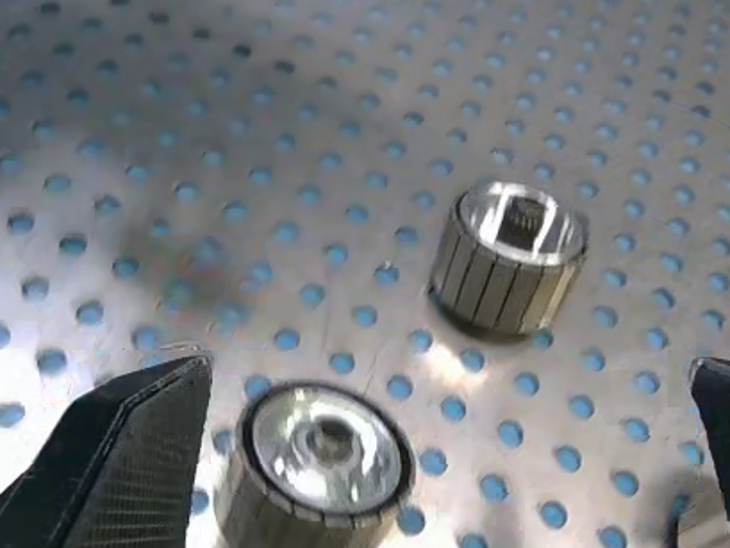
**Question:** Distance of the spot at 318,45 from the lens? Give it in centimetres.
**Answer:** It's 24.2 centimetres away.

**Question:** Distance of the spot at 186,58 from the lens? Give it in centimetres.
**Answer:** It's 22.8 centimetres away.

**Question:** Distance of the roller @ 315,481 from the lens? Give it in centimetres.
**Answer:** It's 13.2 centimetres away.

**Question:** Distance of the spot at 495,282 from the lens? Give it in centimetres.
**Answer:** It's 17.0 centimetres away.

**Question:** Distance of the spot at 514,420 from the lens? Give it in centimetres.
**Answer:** It's 17.3 centimetres away.

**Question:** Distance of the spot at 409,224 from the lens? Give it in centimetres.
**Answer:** It's 20.3 centimetres away.

